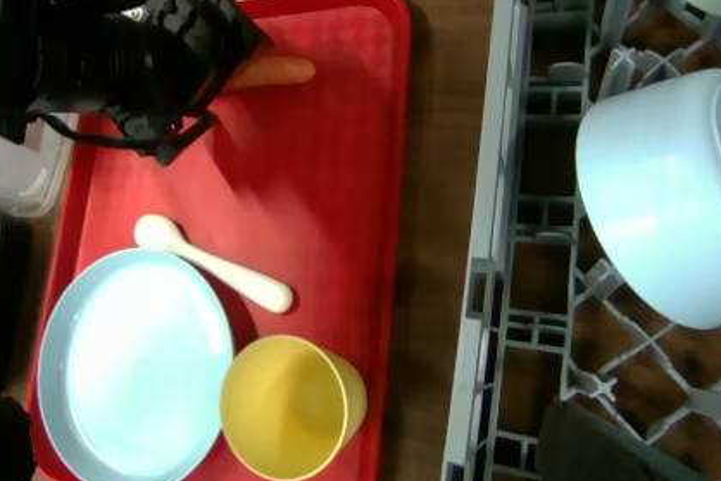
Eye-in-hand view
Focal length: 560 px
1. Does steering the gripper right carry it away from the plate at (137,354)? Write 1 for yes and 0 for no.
1
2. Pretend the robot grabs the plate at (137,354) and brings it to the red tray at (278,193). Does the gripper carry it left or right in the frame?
right
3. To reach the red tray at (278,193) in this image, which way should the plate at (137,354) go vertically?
up
